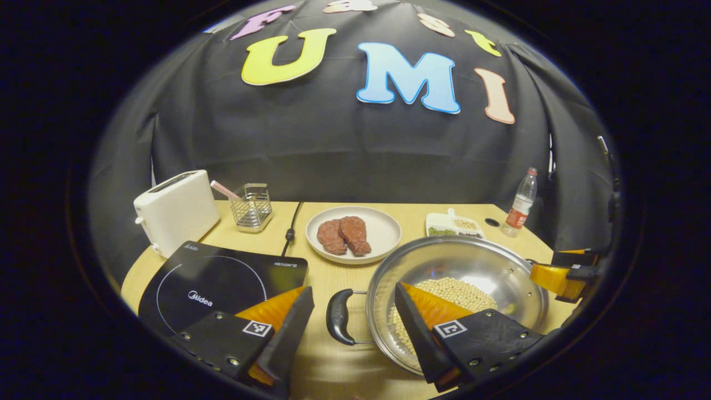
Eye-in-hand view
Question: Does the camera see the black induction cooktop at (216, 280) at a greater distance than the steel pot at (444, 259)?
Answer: No

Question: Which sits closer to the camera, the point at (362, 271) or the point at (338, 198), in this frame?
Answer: Of the point at (362, 271) and the point at (338, 198), the shallower in depth is the point at (362, 271).

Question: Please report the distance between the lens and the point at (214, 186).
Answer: Along the camera's viewing axis, the point at (214, 186) is 12.2 in out.

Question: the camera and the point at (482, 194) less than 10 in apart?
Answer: No

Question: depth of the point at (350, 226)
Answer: In this image, the depth of the point at (350, 226) is roughly 16.0 in.

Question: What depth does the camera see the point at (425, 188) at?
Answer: The point at (425, 188) appears at a camera distance of 24.7 in.

